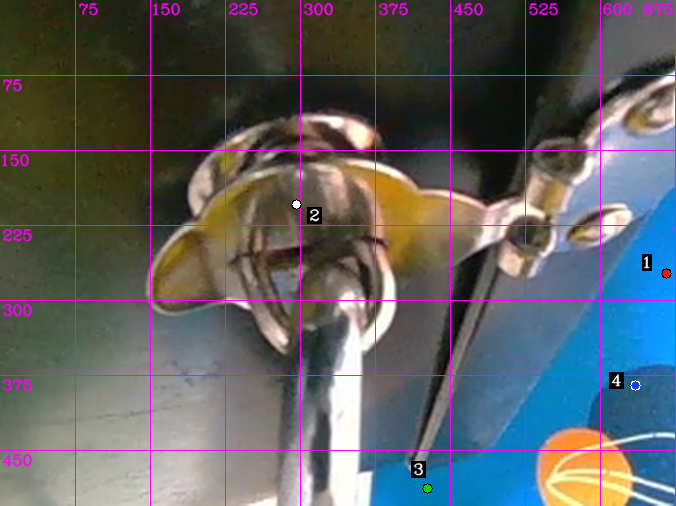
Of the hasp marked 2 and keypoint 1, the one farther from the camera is keypoint 1.
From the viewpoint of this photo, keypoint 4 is 587mm away.
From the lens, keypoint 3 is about 575mm away.
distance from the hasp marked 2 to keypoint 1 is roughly 577mm
